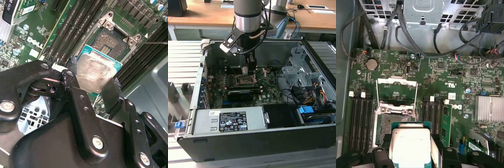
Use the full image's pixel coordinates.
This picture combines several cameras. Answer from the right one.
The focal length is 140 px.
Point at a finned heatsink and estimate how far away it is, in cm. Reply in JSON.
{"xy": [490, 108], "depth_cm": 23.1}
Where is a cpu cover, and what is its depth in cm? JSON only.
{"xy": [397, 82], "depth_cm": 24.6}
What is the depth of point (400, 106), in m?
0.234
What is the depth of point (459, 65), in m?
0.247
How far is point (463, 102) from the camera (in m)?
0.242
